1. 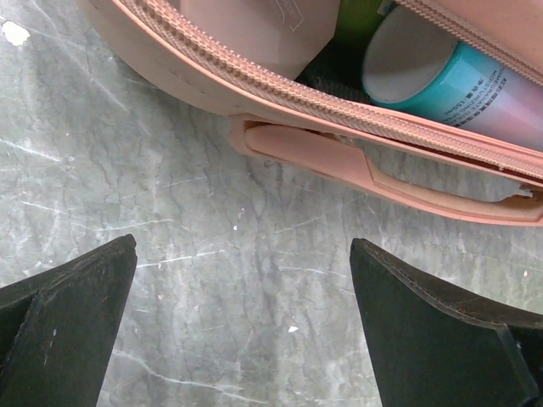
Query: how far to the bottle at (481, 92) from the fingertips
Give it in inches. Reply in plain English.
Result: The separation between the fingertips and the bottle at (481, 92) measures 4.1 inches.
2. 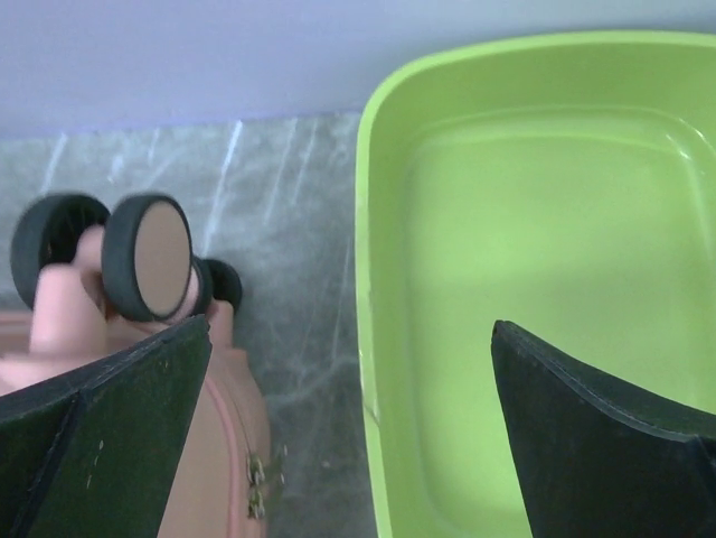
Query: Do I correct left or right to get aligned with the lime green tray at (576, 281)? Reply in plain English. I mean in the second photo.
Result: For alignment with the lime green tray at (576, 281), the direction of travel is right.
